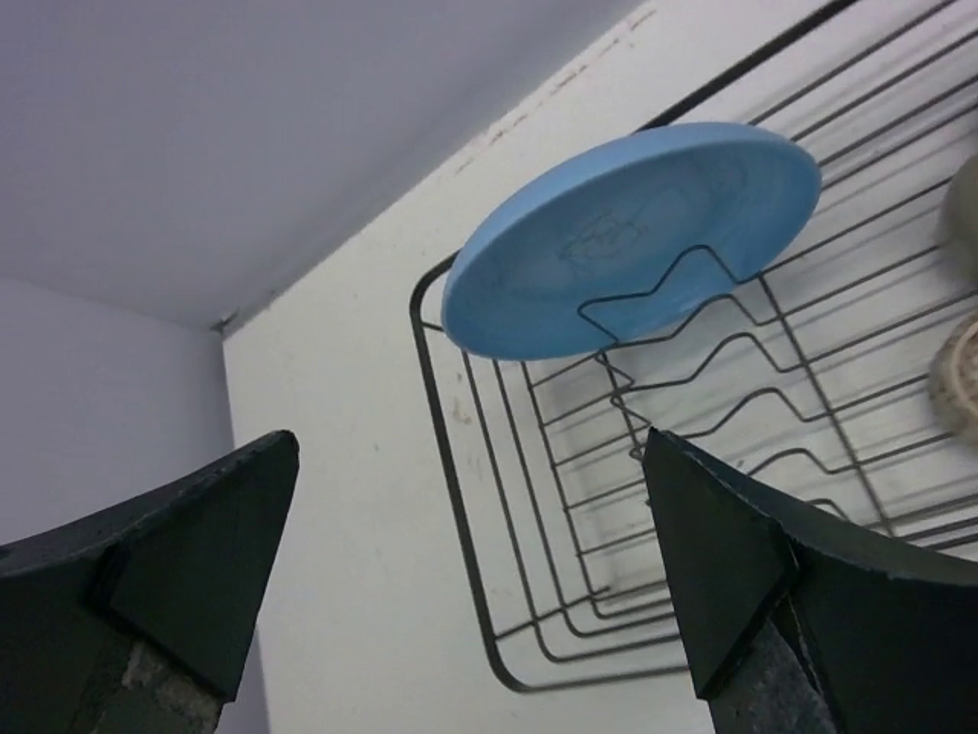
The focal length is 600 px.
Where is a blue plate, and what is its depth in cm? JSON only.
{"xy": [599, 228], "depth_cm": 28.9}
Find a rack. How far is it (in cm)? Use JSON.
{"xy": [792, 375], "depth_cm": 35.8}
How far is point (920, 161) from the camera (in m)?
0.34
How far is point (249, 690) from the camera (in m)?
0.58
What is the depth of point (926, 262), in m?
0.33
